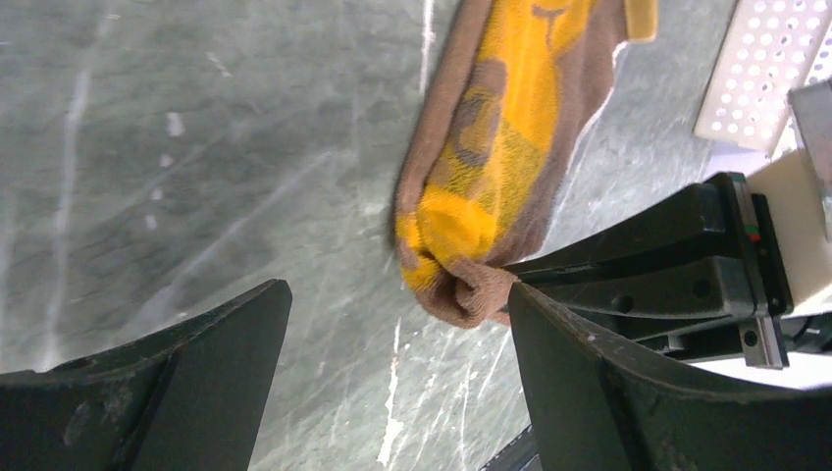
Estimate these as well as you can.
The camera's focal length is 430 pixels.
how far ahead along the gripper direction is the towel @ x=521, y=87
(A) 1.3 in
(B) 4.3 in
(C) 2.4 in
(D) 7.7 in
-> (B) 4.3 in
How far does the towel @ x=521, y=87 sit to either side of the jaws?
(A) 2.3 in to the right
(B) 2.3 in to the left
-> (A) 2.3 in to the right
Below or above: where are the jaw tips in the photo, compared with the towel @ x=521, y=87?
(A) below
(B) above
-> (A) below
